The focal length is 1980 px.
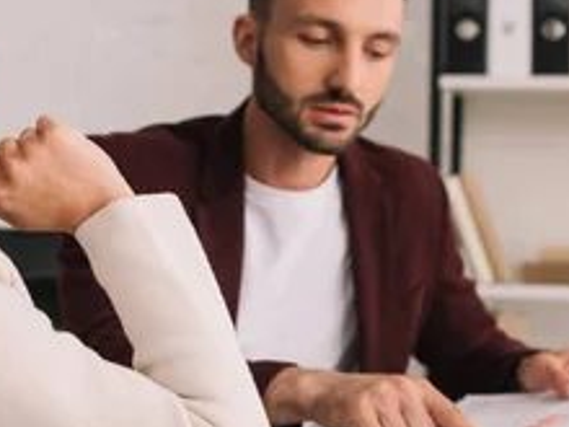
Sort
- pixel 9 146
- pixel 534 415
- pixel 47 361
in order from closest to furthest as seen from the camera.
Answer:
pixel 47 361, pixel 9 146, pixel 534 415

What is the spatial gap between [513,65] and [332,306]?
116 centimetres

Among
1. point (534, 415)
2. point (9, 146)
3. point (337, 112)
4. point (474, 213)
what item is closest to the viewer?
point (9, 146)

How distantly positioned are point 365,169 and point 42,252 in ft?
2.73

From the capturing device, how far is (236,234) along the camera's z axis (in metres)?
2.45

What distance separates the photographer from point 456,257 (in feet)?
8.66

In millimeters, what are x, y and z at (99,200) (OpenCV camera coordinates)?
(-135, -9, 1446)

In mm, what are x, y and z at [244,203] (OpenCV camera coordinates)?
(-51, -13, 2491)

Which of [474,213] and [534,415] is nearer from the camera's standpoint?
[534,415]

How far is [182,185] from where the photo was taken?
96.7 inches

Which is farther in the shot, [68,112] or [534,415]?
[68,112]

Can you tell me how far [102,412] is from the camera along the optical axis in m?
1.26

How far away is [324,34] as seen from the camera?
8.33ft

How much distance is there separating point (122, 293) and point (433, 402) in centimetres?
46

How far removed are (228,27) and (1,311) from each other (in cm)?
279

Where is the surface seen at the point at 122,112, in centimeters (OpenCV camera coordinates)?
(-33, -21, 404)

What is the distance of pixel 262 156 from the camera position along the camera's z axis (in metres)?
2.54

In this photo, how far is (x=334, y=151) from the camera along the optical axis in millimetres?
2476

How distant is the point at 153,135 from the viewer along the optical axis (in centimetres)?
247

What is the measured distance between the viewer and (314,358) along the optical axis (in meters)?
2.48

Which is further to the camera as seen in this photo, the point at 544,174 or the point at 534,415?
the point at 544,174

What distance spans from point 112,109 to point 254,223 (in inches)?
62.0

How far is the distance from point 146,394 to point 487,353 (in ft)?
3.94
